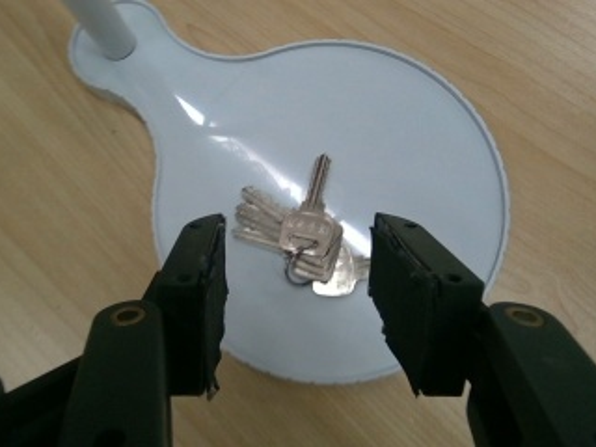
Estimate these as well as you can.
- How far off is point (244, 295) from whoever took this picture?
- I'd say 19.0cm.
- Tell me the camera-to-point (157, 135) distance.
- 20.6cm.
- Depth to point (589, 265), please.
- Roughly 19.9cm from the viewpoint.
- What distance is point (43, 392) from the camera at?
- Roughly 5.9cm from the viewpoint.
